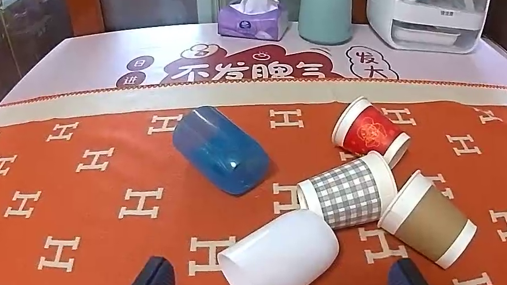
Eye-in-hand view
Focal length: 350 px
Q1. Planning a pinch grasp on the blue translucent cup seen at <210, 141>: how wide is it in cm?
A1. 7cm

Q2. The blue translucent cup seen at <210, 141> length in cm?
A2. 12cm

Q3. Compare the depth of the white cup seen at <274, 263> and the grey checked paper cup seen at <353, 193>; which is closer to the camera?
A3. the white cup

